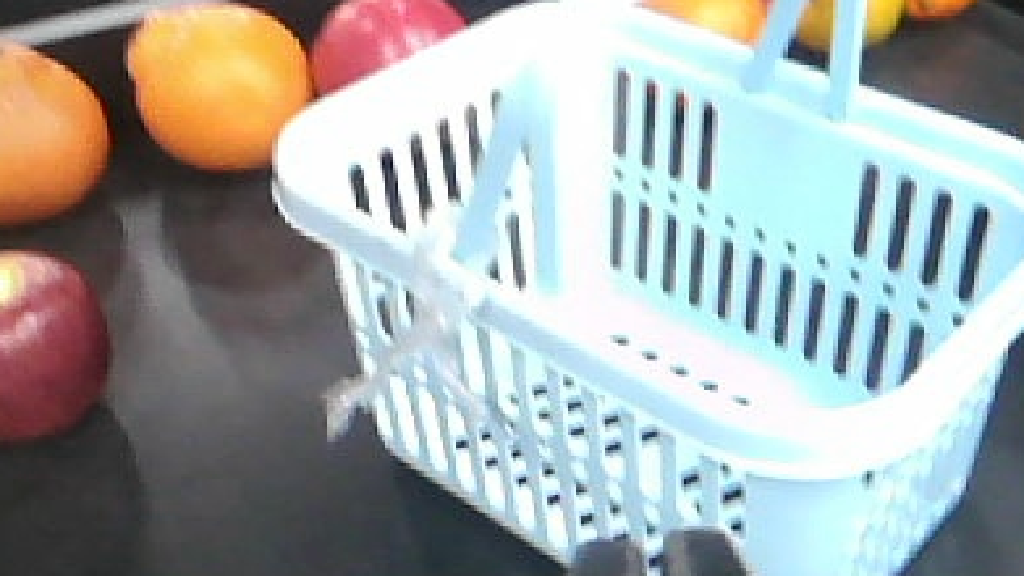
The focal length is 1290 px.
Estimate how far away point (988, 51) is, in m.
0.90
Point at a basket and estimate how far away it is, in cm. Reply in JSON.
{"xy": [674, 276], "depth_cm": 63.4}
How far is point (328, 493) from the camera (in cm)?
56.0
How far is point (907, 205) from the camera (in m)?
0.55
